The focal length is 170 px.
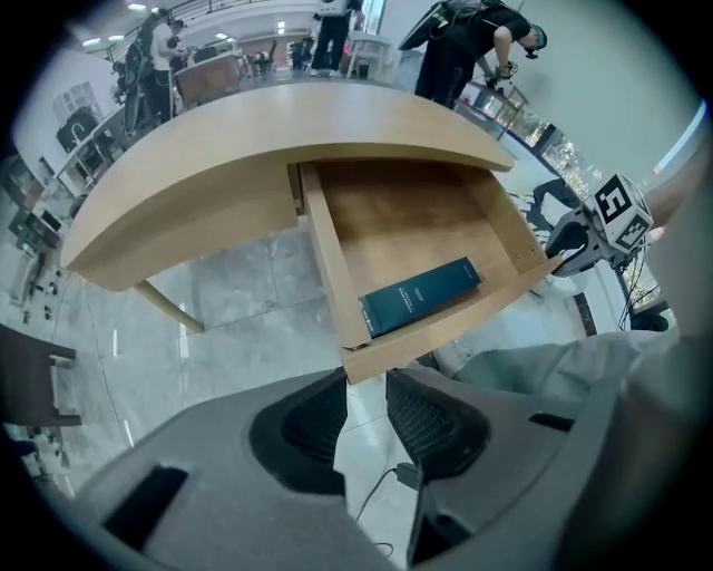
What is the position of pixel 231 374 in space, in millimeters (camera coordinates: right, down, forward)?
(-377, 254, 382)

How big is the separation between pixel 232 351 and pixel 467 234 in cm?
64.7

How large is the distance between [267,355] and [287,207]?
415 mm

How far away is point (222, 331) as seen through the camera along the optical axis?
1.399 feet

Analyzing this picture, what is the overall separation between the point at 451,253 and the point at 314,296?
41.0 centimetres

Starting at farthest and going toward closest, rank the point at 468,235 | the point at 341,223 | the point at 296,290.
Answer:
the point at 296,290 > the point at 468,235 > the point at 341,223

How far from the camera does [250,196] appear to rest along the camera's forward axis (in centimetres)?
14.9

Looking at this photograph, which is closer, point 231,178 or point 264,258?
point 231,178

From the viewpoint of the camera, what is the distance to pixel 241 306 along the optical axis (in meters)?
0.473

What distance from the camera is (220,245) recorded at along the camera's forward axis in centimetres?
19.8

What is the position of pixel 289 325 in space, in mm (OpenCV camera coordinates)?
(-216, 115, 470)

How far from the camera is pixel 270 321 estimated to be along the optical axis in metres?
0.465

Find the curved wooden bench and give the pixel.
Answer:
[222,155]

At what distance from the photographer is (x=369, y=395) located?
424 mm

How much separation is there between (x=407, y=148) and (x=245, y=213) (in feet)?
0.631

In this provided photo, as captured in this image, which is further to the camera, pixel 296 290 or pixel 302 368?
pixel 296 290

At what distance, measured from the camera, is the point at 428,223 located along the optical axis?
0.242m

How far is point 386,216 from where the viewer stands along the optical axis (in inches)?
9.01
